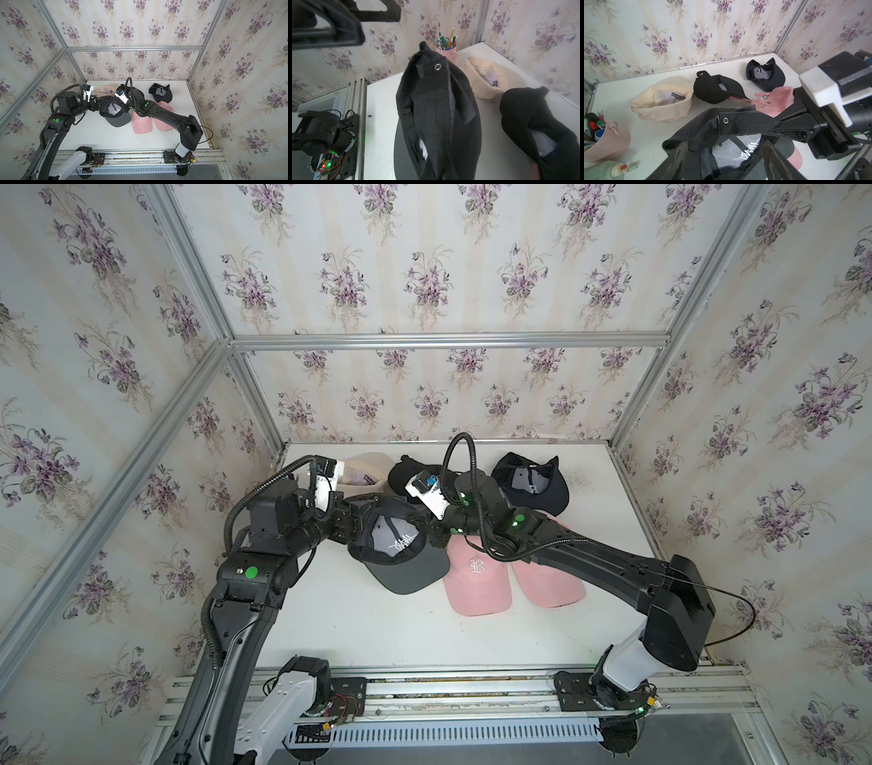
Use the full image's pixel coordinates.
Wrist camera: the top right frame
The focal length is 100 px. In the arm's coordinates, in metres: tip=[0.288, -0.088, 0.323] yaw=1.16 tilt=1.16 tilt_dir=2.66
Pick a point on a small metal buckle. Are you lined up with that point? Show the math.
Small metal buckle: pixel (717, 119)
Spot straight below the gripper: (715, 162)
Error right in the picture ≈ -0.006 m
Error up in the picture ≈ 0.042 m
Picture right, in the arm's axes = (cos(yaw), sin(yaw)) = (cos(1.16), sin(1.16)) = (0.399, 0.917)
Picture up, in the arm's axes = (-sin(yaw), cos(yaw)) = (-0.917, 0.399)
Move = error right × picture right + error up × picture up = -0.006 × (0.399, 0.917) + 0.042 × (-0.917, 0.399) = (-0.041, 0.011) m
New position = tip + move = (0.288, -0.088) + (-0.041, 0.011) = (0.247, -0.077) m
Length of the move = √((-0.041)² + 0.011²) = 0.042 m
Lined up (within 0.02 m)? 0.042 ≥ 0.02, so no
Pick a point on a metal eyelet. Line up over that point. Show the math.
Metal eyelet: pixel (726, 120)
Spot straight below the gripper: (715, 162)
Error right in the picture ≈ 0.007 m
Error up in the picture ≈ 0.040 m
Picture right, in the arm's axes = (cos(yaw), sin(yaw)) = (cos(1.16), sin(1.16)) = (0.399, 0.917)
Picture up, in the arm's axes = (-sin(yaw), cos(yaw)) = (-0.917, 0.399)
Move = error right × picture right + error up × picture up = 0.007 × (0.399, 0.917) + 0.040 × (-0.917, 0.399) = (-0.034, 0.022) m
New position = tip + move = (0.288, -0.088) + (-0.034, 0.022) = (0.254, -0.066) m
Length of the move = √((-0.034)² + 0.022²) = 0.040 m
Lined up already (within 0.02 m)? 0.040 ≥ 0.02, so no
